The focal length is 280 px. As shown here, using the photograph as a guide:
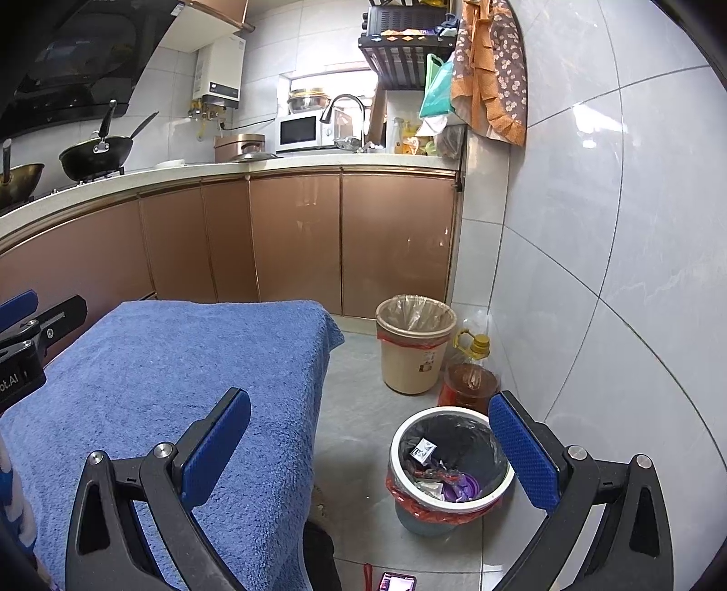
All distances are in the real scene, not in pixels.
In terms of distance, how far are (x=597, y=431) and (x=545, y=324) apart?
0.869ft

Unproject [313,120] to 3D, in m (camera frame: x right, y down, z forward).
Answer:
(-0.343, -1.156, 1.416)

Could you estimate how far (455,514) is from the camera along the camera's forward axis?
0.372 meters

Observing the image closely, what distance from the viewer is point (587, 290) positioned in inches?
12.88

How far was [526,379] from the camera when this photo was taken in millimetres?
526

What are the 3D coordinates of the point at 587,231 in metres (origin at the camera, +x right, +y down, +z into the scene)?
(0.336, -0.120, 0.324)

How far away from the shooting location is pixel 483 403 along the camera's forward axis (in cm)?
67.7

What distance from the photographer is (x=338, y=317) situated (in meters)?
1.335

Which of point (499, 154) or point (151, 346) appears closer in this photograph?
point (151, 346)

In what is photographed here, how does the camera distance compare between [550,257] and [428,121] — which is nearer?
[550,257]

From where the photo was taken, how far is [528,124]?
52.6 cm

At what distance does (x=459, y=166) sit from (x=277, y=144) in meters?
1.276

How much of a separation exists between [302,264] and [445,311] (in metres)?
0.672

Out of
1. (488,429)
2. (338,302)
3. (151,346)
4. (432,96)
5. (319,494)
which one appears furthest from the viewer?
(338,302)

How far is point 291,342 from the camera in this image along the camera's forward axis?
43.4cm

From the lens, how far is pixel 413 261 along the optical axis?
1143 mm

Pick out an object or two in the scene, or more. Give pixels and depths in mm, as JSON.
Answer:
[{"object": "white bin", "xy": [450, 459], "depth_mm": 594}]

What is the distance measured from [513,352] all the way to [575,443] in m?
0.375
